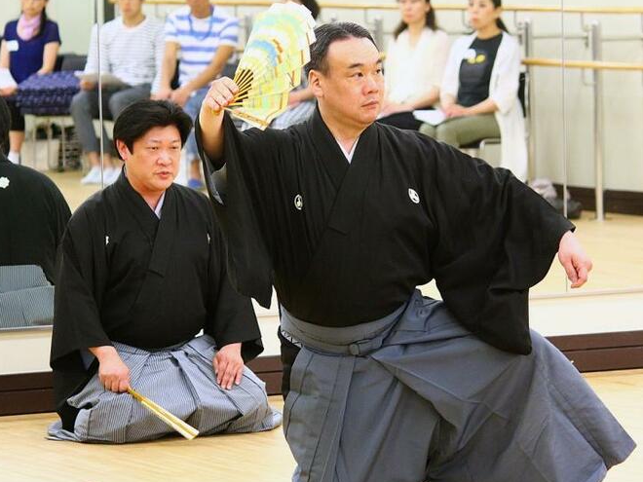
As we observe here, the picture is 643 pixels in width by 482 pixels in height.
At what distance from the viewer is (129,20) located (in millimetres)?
9205

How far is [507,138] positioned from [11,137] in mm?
1890

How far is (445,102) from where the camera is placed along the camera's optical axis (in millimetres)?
9985

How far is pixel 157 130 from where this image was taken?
8.48m

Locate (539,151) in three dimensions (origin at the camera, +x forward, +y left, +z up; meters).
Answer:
(10.23, -0.76, 0.31)

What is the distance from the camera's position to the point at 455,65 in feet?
32.9

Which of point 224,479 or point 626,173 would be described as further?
point 626,173

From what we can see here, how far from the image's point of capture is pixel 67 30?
906 centimetres

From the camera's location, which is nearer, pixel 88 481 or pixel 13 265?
pixel 88 481

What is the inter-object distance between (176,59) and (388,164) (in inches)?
112

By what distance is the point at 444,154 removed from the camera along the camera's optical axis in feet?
22.5

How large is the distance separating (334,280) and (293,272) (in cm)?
11

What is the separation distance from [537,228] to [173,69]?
303 centimetres

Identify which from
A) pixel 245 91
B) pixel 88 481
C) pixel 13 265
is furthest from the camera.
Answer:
pixel 13 265

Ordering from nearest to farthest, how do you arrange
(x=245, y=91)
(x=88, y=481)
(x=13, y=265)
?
(x=245, y=91), (x=88, y=481), (x=13, y=265)

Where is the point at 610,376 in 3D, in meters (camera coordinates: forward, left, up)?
(9.73, -0.95, -0.45)

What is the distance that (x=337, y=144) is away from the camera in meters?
6.68

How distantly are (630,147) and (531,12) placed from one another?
2.38 feet

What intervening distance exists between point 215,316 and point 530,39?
1.93m

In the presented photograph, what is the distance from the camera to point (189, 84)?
9.50 m

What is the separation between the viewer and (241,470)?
24.7ft

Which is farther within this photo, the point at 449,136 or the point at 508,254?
the point at 449,136

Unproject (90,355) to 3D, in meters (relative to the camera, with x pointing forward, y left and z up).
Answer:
(8.45, 0.66, -0.33)
